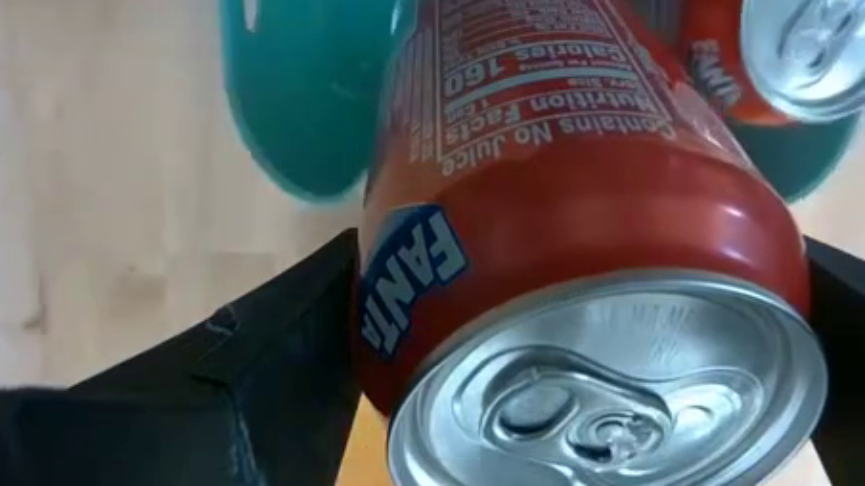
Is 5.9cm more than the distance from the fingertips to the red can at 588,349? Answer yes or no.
Yes.

